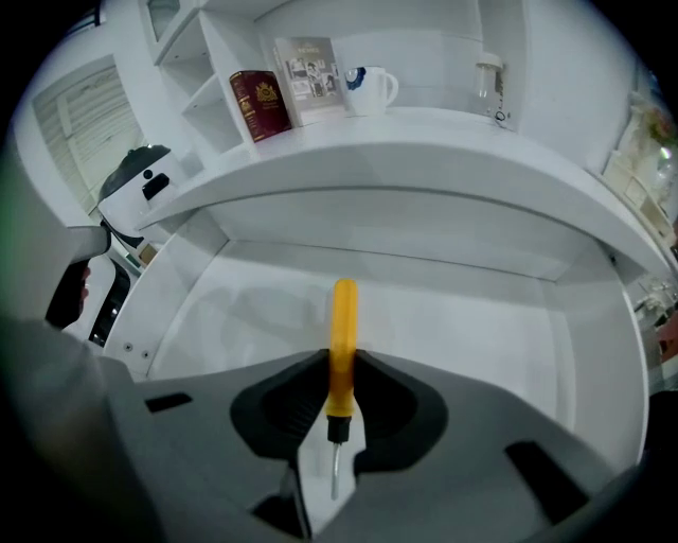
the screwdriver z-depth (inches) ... 4.2
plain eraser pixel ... No plain eraser in this image.
